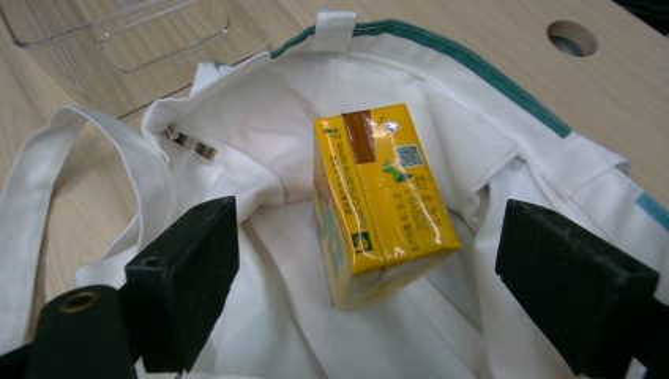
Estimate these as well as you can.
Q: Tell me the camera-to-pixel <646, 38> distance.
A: around 327 millimetres
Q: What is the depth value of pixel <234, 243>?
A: around 93 millimetres
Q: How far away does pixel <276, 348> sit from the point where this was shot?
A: around 193 millimetres
